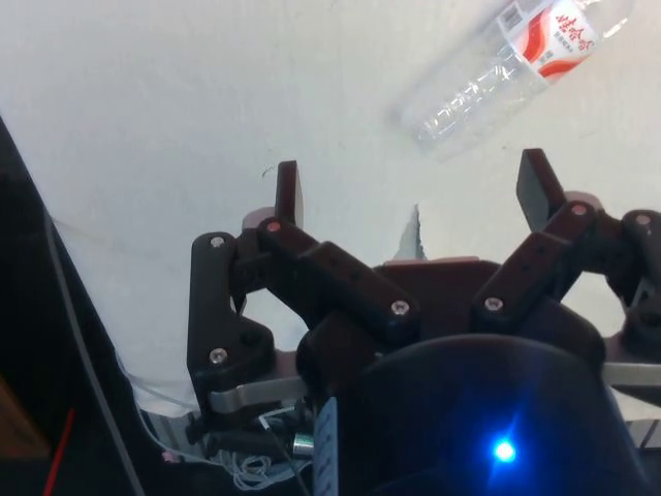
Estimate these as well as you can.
Which is nearer to us in this shot, the bottle at <517, 67> or the surface at <118, 381>? the bottle at <517, 67>
camera to the surface at <298, 338> distance pls
Use millimetres. around 771 mm
Is the surface at <478, 182> nearer the camera than the surface at <18, 457>, or is it the reverse? the surface at <478, 182>
Between the surface at <615, 150> and the surface at <246, 455>, what's closest to the camera? the surface at <615, 150>
I want to know how far the surface at <382, 45> is from the camera. Use millimetres. around 519 mm
